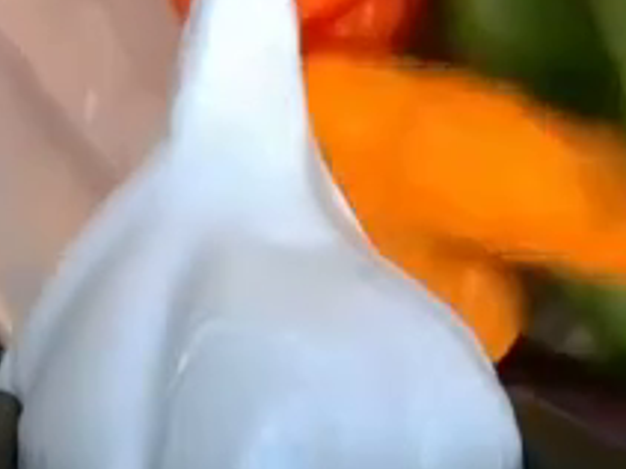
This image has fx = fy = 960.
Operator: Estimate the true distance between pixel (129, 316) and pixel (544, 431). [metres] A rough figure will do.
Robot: Just about 0.04 metres.
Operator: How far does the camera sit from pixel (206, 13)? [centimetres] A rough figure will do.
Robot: Approximately 11 centimetres.
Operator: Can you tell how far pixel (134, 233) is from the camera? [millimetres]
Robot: Pixel (134, 233) sits about 102 millimetres away.
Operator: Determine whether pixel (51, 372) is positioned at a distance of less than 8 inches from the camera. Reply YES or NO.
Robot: YES
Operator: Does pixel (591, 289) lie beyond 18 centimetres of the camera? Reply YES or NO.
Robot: YES
